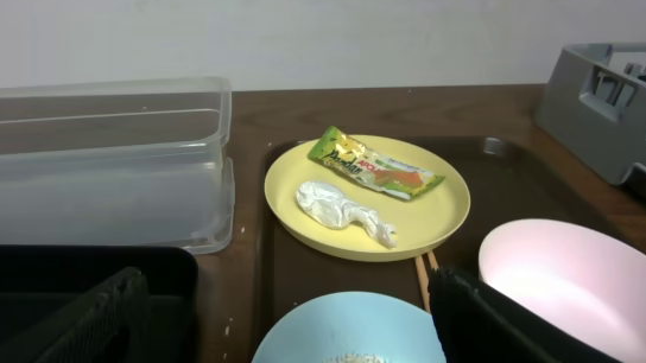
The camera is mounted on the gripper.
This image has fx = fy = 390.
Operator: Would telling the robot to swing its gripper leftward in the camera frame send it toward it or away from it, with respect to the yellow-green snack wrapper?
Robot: Away from it
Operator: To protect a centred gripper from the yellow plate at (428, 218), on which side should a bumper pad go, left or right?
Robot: Right
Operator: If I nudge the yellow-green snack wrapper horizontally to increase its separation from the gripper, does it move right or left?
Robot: Right
